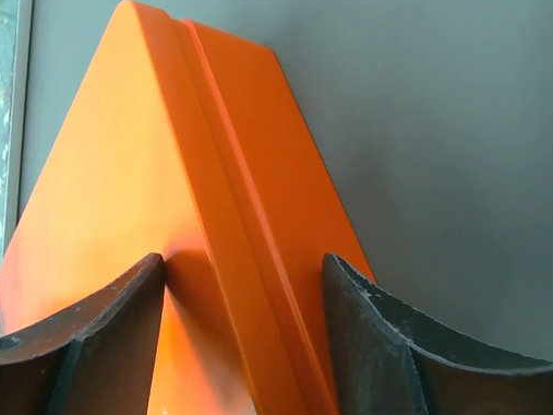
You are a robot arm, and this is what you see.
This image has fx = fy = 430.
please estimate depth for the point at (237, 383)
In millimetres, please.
Close to 115 mm.
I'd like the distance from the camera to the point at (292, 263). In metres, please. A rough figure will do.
It's roughly 0.14 m from the lens.
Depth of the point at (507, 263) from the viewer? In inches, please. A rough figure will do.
Approximately 5 in.
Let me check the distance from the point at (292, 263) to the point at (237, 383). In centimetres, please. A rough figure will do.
~4 cm
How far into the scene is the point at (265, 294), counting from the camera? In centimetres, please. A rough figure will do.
Around 13 cm.
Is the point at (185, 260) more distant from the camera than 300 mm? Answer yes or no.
No
